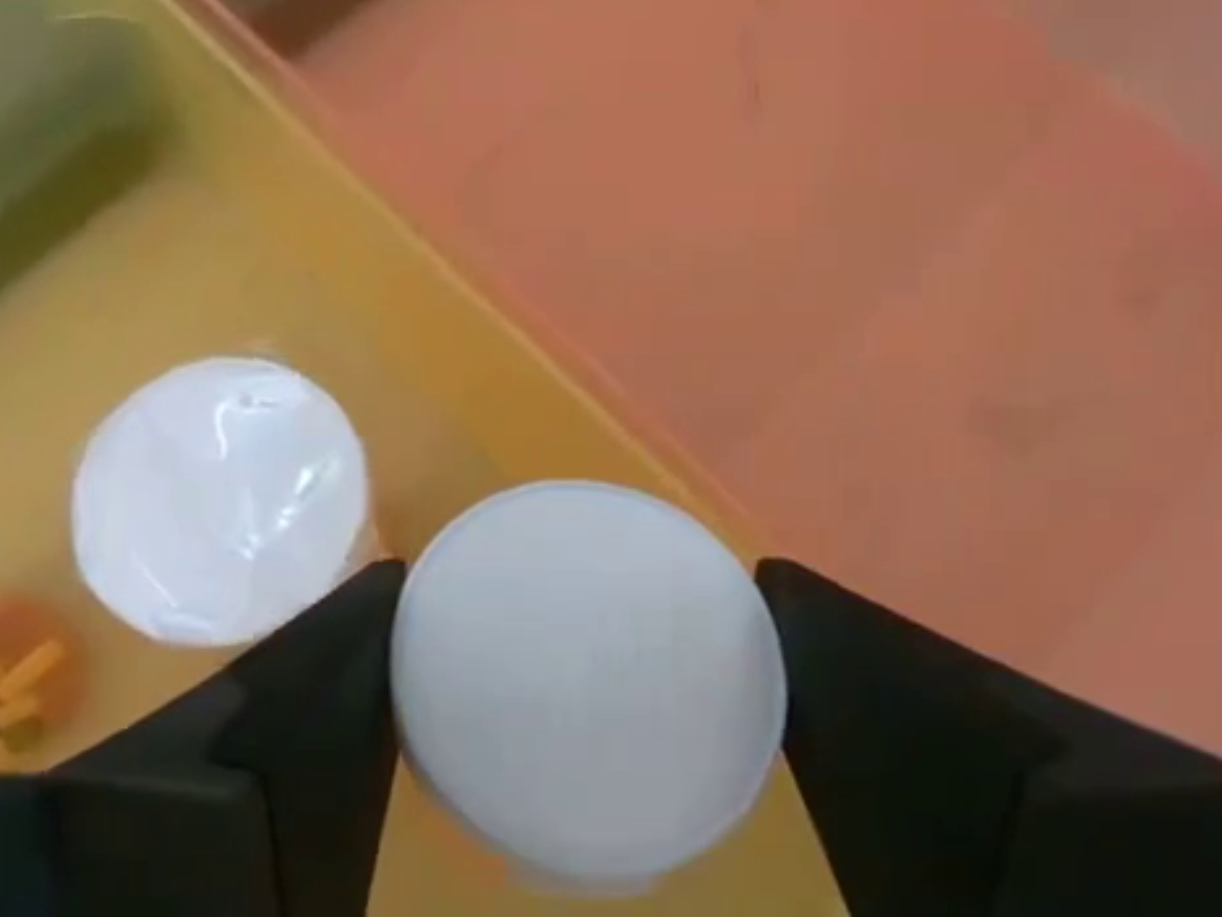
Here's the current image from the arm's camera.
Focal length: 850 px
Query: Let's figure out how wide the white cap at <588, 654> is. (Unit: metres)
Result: 0.043
